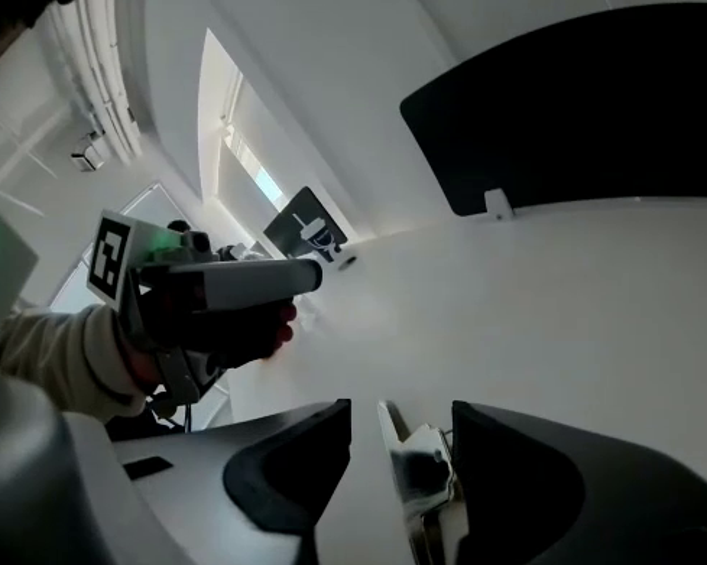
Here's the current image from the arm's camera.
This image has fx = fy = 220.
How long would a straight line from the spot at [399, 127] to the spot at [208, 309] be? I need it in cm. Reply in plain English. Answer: Between the spot at [399, 127] and the spot at [208, 309], the distance is 53.6 centimetres.
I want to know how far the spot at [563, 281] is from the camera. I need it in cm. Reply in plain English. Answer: In camera coordinates, the spot at [563, 281] has a depth of 17.9 centimetres.
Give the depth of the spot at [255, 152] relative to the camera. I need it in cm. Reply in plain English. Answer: The camera sees the spot at [255, 152] at a depth of 125.1 centimetres.
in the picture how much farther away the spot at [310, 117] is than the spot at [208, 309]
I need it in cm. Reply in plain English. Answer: The additional distance from the camera to the spot at [310, 117], beyond the spot at [208, 309], is 45.1 centimetres.
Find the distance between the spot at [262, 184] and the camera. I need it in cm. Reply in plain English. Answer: The scene depth at the spot at [262, 184] is 147.4 centimetres.
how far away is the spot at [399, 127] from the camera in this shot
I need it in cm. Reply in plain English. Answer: The spot at [399, 127] sits 45.5 centimetres from the camera.
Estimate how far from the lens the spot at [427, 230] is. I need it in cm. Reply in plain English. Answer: The z-distance from the camera to the spot at [427, 230] is 50.1 centimetres.
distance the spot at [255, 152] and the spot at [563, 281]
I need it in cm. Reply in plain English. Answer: Going straight from the spot at [255, 152] to the spot at [563, 281] covers 159.7 centimetres.
